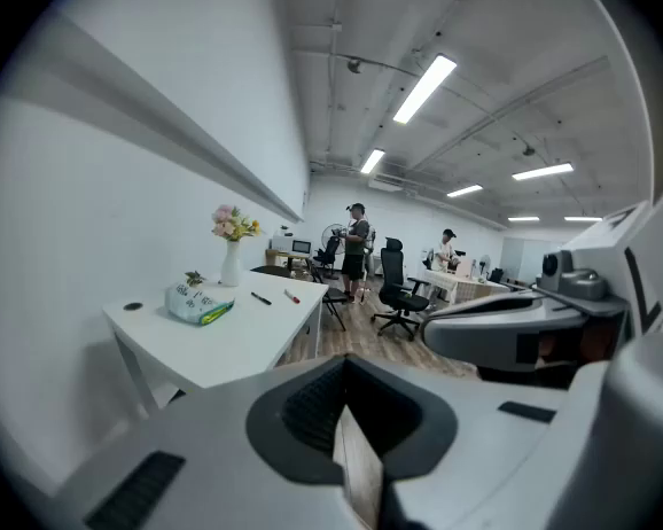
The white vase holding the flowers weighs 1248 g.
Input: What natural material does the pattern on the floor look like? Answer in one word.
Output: Wood
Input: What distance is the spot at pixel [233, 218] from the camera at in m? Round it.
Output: 0.6 m.
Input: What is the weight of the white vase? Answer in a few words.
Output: 1248 g
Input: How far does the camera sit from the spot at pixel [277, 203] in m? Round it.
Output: 2.5 m.
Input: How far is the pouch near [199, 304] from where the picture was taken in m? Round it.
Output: 0.4 m.
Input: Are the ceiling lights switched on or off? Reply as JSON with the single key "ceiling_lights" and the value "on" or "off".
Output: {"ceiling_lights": "on"}
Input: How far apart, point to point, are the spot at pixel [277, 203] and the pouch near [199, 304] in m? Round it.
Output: 2.3 m.
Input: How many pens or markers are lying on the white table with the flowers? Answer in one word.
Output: Two
